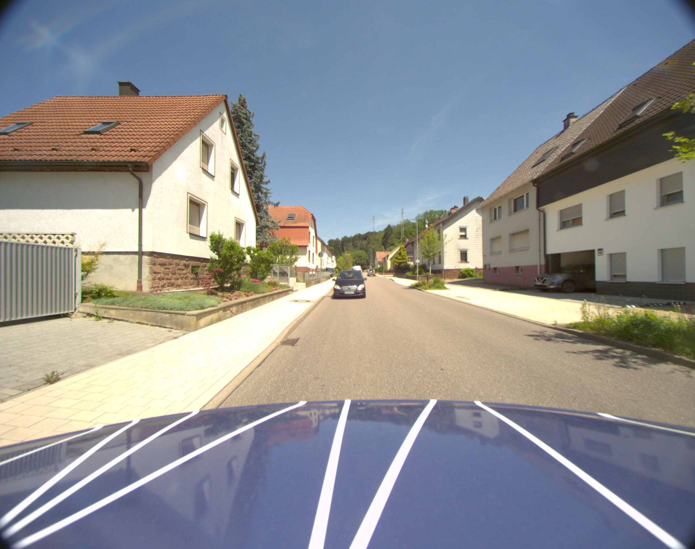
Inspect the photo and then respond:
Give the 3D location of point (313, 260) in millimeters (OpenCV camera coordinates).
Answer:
(-5444, -2191, 40502)

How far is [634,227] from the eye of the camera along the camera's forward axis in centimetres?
1062

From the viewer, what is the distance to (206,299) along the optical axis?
25.2 feet

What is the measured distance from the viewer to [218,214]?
11364 millimetres

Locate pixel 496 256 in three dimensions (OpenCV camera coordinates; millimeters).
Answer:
(12318, -1508, 20837)

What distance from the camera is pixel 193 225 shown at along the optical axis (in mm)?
10047

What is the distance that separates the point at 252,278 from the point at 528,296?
1449cm

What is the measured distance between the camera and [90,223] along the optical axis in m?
7.58

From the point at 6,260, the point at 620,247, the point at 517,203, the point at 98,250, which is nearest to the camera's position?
the point at 6,260

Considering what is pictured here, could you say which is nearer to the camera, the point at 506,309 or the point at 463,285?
the point at 506,309

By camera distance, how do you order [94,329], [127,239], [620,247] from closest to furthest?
[94,329] → [127,239] → [620,247]

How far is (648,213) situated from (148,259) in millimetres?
18321

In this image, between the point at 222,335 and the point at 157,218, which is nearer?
the point at 222,335

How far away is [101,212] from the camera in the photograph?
756cm

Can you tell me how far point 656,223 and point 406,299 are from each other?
10290mm

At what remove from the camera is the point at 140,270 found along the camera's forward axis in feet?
24.9

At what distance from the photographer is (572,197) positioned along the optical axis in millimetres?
13198

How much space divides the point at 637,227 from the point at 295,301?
1510cm

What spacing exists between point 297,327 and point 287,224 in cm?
3039

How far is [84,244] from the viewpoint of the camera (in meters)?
7.57

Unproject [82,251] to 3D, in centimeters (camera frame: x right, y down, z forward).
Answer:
(-789, -68, 754)

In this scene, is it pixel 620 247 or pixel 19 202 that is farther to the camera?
pixel 620 247

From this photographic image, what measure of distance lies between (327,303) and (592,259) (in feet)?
52.3
